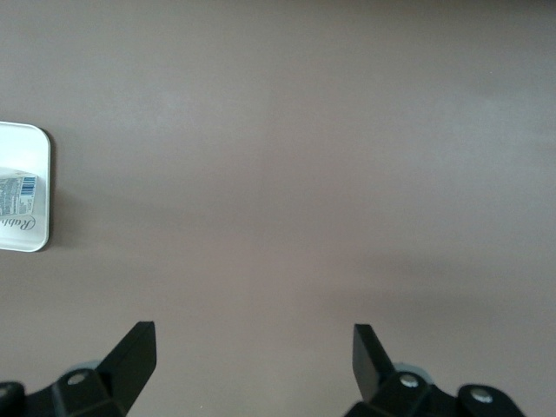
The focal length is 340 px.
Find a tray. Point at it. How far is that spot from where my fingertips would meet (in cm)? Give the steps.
Where the fingertips would meet: pixel (258, 332), depth ≈ 16.4 cm
Tray: pixel (27, 139), depth ≈ 56.6 cm
Forward = object depth - fingertip depth = 56.6 - 16.4 = 40.2 cm
Right of the fingertips ≈ -41.9 cm
Down from the fingertips ≈ -17.9 cm
Straight-line distance = √(forward² + right² + down²) = √(40.2² + (-41.9)² + (-17.9)²) = 60.8 cm
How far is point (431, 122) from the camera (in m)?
0.552
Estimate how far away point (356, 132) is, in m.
0.558
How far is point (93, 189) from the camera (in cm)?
58.2
